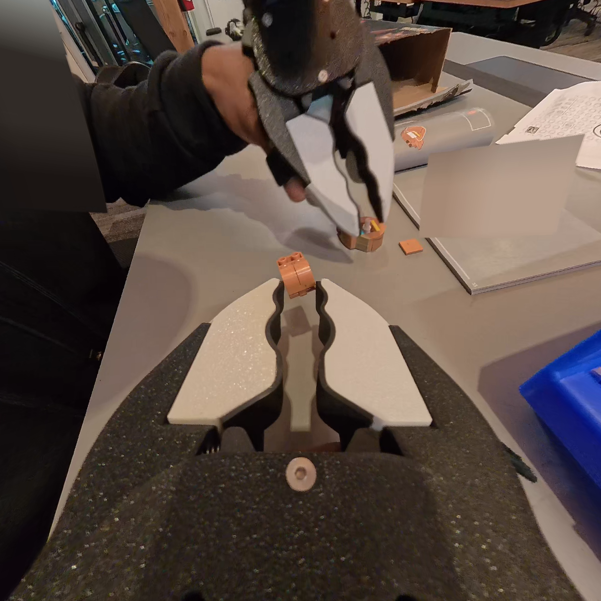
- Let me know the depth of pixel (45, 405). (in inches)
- Pixel (45, 405) appears at a camera distance of 6.4 inches.
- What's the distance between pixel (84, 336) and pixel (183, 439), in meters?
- The actual distance between pixel (84, 336) and pixel (183, 439) is close to 0.206 meters.
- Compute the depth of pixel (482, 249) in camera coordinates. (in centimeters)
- Pixel (482, 249) appears at a camera distance of 21.8 centimeters.
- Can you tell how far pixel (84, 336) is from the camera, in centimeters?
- The z-distance from the camera to pixel (84, 336) is 20.3 centimeters.
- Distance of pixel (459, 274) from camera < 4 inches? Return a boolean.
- False
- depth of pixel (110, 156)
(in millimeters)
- Pixel (110, 156) appears at a camera distance of 288 millimeters.
